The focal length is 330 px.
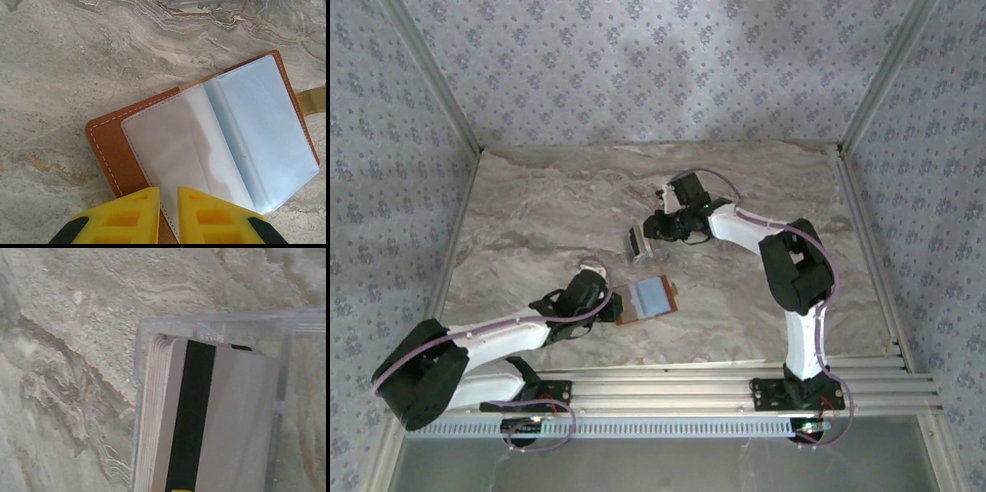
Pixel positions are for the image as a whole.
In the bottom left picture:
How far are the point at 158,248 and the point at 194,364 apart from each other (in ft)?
0.376

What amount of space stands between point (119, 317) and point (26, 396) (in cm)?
13.2

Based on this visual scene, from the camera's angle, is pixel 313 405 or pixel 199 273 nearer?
pixel 313 405

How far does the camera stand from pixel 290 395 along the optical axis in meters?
0.141

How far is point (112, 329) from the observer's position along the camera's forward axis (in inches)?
8.43

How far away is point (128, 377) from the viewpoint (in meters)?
0.203

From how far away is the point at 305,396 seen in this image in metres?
0.137

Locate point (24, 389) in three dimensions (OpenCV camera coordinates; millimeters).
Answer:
(-123, 17, 286)

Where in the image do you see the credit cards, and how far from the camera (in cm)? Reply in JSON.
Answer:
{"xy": [155, 425], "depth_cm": 9.8}

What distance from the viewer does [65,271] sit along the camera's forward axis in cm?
24.9

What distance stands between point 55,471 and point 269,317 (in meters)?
0.197

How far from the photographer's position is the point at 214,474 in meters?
0.105

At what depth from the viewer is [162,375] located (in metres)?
0.098

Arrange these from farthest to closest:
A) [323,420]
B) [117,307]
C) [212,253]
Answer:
[117,307] > [212,253] > [323,420]

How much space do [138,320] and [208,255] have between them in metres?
0.056

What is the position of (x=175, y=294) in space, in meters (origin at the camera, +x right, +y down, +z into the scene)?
(0.007, -0.041, 0.182)

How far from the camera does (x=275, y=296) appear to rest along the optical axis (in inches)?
5.78

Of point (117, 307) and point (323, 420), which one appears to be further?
point (117, 307)
